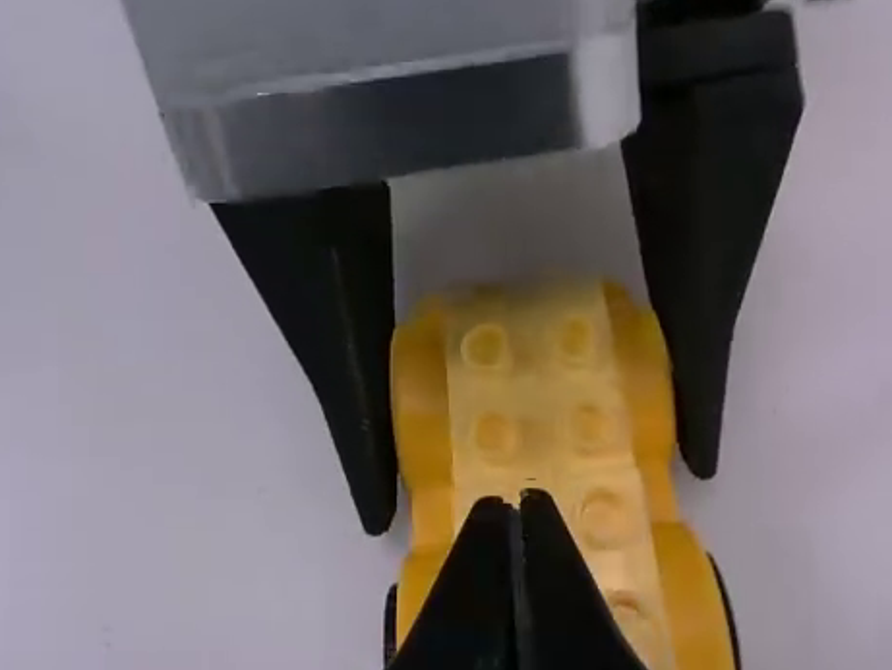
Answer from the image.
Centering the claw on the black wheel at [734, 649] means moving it 3.8 centimeters to the right and 4.3 centimeters down.
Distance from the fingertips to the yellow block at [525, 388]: 4.5 centimeters.
